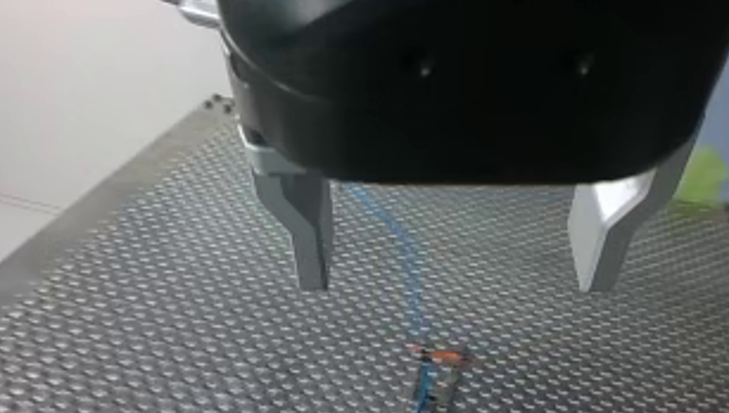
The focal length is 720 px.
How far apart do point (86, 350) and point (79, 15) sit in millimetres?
1224

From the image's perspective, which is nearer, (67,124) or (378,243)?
(378,243)

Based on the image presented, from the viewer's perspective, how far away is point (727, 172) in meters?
1.022

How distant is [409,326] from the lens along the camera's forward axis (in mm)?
709

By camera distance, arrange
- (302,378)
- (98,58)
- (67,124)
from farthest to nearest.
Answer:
1. (67,124)
2. (98,58)
3. (302,378)

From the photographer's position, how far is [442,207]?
2.999 ft

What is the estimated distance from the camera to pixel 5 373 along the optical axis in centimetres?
60.9

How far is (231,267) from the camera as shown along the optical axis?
2.507 feet

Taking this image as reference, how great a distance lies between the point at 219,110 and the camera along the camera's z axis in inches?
42.91

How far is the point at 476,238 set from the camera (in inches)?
33.85

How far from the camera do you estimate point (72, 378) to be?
0.611 meters

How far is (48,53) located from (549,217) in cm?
131.6

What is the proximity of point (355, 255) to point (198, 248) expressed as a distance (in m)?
0.170

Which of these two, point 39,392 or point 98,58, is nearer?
point 39,392

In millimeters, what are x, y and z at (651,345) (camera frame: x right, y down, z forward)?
(293, 142, 719)

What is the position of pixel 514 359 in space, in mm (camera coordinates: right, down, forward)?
(144, 147, 681)

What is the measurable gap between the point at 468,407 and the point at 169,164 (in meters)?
0.513
